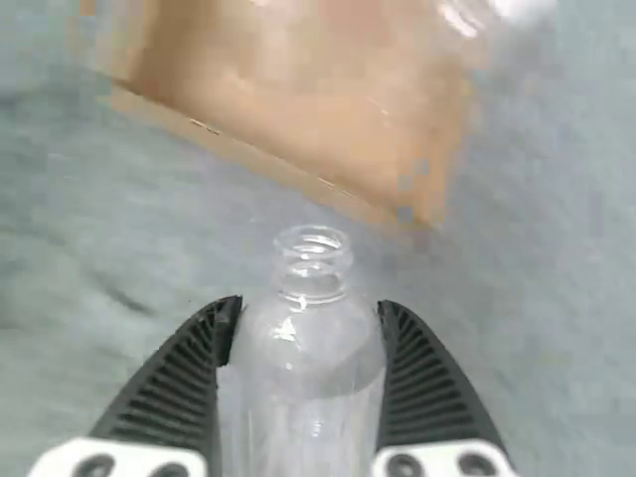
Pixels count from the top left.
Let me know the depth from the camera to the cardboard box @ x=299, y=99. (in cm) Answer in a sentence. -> Seen from the camera, the cardboard box @ x=299, y=99 lies at a depth of 25.1cm.
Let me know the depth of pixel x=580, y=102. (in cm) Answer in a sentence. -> Seen from the camera, pixel x=580, y=102 lies at a depth of 29.2cm.
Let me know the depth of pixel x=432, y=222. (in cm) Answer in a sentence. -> Seen from the camera, pixel x=432, y=222 lies at a depth of 26.2cm.
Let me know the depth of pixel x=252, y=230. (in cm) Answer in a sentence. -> Seen from the camera, pixel x=252, y=230 lies at a depth of 24.0cm.
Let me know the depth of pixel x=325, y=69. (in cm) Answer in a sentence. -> Seen from the camera, pixel x=325, y=69 lies at a depth of 25.5cm.
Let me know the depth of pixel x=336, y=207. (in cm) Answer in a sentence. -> Seen from the camera, pixel x=336, y=207 lies at a depth of 25.1cm.
